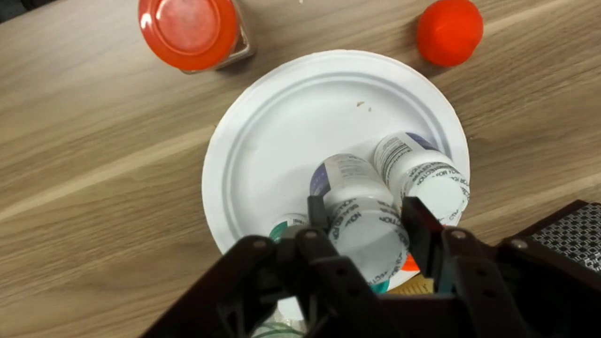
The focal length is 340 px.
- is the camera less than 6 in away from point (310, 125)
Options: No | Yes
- No
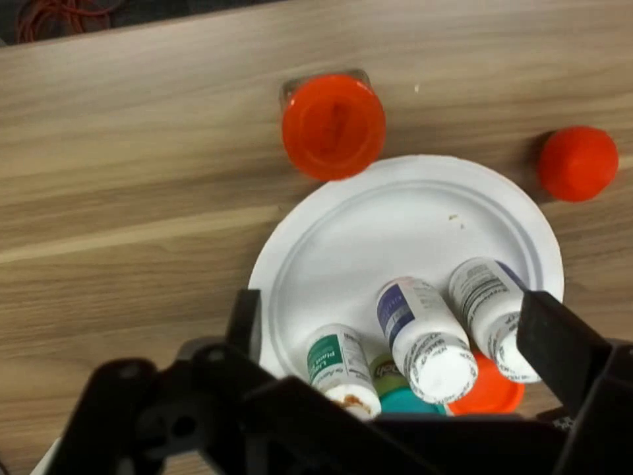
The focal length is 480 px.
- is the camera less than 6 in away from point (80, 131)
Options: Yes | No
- No
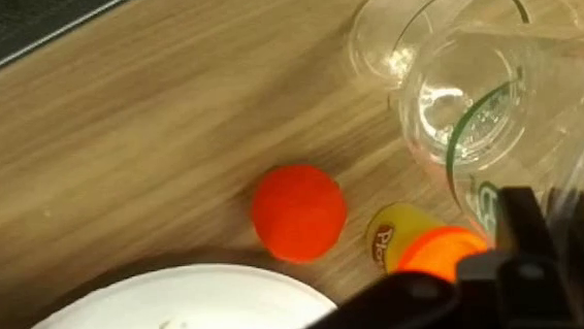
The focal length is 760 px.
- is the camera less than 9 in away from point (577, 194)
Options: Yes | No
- Yes
